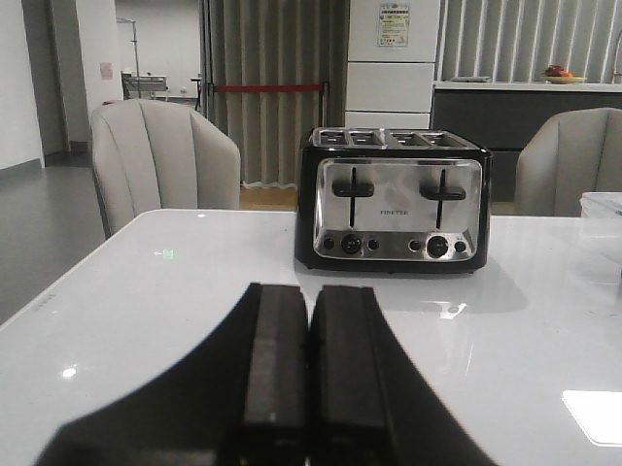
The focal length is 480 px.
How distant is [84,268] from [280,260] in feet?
0.884

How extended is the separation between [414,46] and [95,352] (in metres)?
3.162

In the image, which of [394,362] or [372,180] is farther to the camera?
[372,180]

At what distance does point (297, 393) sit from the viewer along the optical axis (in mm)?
77

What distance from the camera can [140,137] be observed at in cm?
153.2

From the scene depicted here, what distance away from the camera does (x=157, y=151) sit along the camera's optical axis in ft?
5.161

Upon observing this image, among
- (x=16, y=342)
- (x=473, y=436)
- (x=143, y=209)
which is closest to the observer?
(x=473, y=436)

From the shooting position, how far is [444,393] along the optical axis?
41.4 cm

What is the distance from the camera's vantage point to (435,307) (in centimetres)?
56.6

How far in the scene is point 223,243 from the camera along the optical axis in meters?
0.763

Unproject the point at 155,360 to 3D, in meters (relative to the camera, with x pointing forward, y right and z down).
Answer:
(0.456, -0.148, 0.142)

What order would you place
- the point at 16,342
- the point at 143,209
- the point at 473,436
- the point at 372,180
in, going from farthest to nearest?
the point at 143,209 → the point at 372,180 → the point at 16,342 → the point at 473,436

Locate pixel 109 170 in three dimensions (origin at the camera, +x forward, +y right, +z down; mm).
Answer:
(1415, -598, -121)

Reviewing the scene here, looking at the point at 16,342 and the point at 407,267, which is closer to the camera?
the point at 16,342

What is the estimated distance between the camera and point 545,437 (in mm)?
367

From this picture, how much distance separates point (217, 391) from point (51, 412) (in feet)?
1.295

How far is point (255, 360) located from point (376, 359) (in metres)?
0.021

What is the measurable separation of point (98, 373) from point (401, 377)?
430 mm

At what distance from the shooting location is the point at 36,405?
1.292 feet

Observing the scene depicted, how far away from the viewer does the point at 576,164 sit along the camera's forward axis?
1.645 metres

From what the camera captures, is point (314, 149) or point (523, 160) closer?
point (314, 149)

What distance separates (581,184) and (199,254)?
1453mm

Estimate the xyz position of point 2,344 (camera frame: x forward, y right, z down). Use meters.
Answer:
(0.479, -0.309, 0.133)
